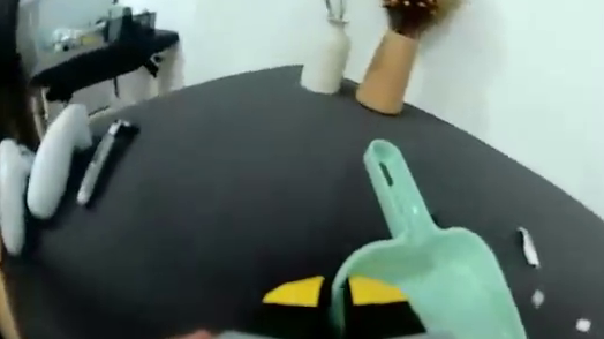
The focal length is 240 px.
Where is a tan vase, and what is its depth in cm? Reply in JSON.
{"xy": [383, 89], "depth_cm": 38.4}
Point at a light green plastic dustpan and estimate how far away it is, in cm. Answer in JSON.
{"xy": [446, 271], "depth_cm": 12.8}
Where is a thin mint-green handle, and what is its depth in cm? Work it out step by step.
Pixel: (406, 211)
Opposite edges: (378, 199), (414, 182)
Size in pixels = sqrt((414 - 378)**2 + (199 - 182)**2) = 40 px
True size ~ 2.8 cm
Depth = focal length * true size / size in pixels = 240 * 2.8 / 40 = 16.8 cm
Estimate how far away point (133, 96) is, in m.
1.172
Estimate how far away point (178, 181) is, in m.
0.162
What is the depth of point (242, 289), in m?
0.114
